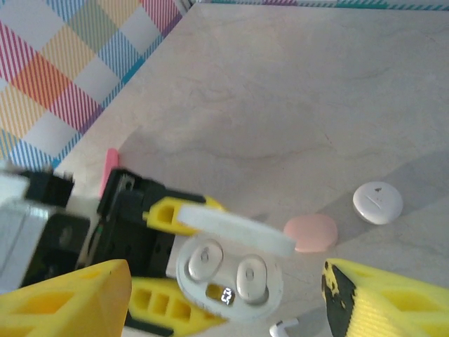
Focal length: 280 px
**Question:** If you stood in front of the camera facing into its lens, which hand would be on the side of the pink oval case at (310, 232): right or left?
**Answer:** left

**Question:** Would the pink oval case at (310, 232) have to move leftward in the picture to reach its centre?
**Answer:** yes

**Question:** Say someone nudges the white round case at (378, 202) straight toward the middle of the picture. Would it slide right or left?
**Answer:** left

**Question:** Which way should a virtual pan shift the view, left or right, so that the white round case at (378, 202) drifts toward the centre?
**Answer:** right

